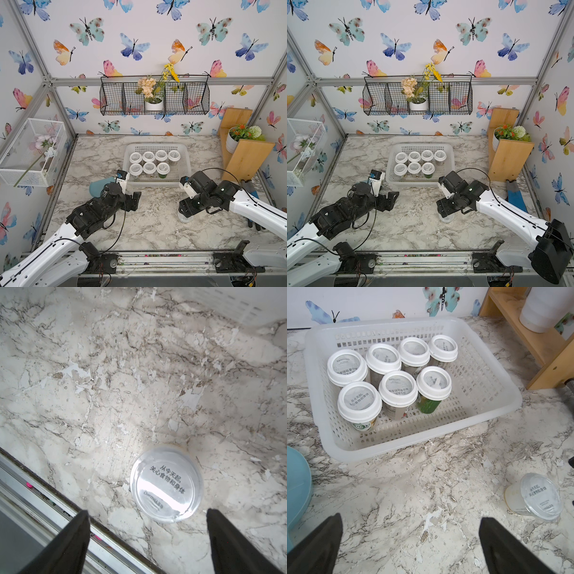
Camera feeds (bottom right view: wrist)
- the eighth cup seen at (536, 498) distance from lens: 0.27 m
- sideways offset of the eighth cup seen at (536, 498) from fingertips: 0.21 m right
